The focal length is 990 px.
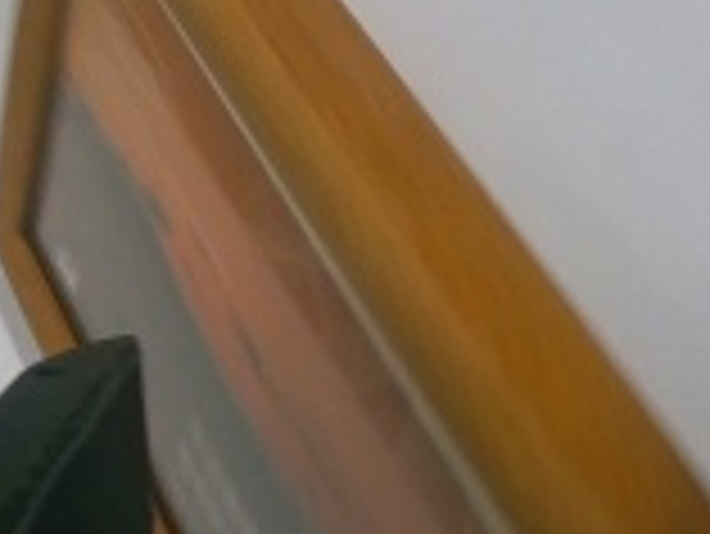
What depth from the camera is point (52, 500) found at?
71 millimetres

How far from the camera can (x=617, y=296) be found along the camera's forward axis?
0.245 meters

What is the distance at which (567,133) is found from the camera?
0.889ft

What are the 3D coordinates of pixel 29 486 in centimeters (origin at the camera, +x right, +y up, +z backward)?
(-2.3, -1.6, -7.0)

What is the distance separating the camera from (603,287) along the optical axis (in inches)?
9.70

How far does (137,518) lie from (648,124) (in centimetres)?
21.8

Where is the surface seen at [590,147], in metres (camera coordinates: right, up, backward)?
(0.064, 0.032, -0.268)

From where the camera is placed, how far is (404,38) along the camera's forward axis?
289 millimetres

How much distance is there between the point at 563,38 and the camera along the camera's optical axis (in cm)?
28.8

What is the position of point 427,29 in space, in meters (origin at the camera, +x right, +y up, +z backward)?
(0.021, 0.069, -0.290)

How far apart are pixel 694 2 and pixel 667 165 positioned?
0.201 feet

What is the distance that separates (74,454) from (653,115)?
0.755 feet

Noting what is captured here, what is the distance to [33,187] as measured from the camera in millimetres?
227

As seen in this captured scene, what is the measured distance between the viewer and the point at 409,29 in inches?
11.44

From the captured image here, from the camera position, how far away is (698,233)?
25.4 centimetres
